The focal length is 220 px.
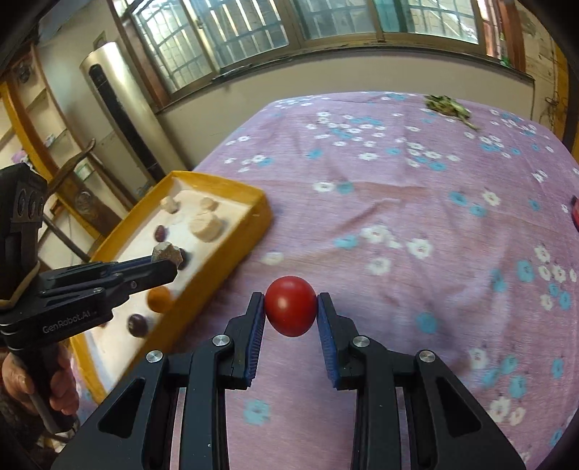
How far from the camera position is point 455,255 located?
158mm

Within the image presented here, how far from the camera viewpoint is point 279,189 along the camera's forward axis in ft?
0.96

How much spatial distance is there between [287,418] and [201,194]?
323 mm

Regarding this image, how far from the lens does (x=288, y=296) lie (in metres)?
0.11

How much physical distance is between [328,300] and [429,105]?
0.50 m

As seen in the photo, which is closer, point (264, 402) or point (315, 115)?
point (264, 402)

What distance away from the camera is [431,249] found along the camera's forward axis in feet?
0.56

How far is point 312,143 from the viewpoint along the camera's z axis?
0.35m

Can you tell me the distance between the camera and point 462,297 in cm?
13.6

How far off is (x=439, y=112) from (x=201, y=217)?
0.50 metres

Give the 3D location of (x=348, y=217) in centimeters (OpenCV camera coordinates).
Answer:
(6.3, -2.5, 22.7)

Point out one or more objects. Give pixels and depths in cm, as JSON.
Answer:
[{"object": "red tomato", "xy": [291, 306], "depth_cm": 10.4}, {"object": "tray", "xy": [232, 188], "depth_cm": 27.3}, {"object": "tall grey appliance", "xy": [119, 109], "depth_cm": 108.5}, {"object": "purple flowered cloth", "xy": [415, 203], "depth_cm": 20.6}]

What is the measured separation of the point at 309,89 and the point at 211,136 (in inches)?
35.77

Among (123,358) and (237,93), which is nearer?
(123,358)

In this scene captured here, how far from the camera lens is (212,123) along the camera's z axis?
1453 millimetres

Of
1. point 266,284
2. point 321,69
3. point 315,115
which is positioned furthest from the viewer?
point 321,69

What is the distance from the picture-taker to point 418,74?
2.361ft

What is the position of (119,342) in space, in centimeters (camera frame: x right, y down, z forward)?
(-21.3, 12.9, 19.9)
